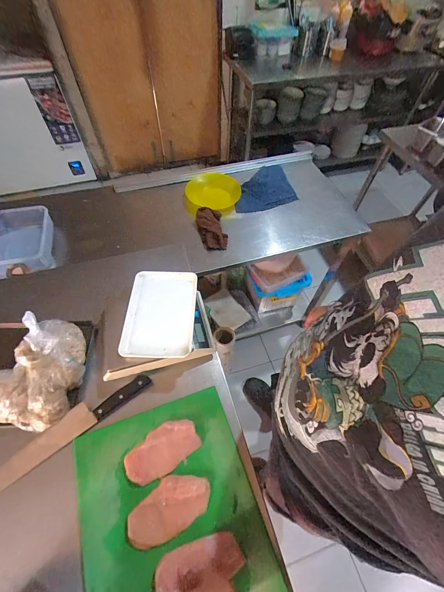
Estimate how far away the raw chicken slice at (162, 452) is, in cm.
52.8
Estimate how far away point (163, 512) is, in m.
0.478
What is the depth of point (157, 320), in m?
0.610
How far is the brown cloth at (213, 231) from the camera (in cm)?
98.3
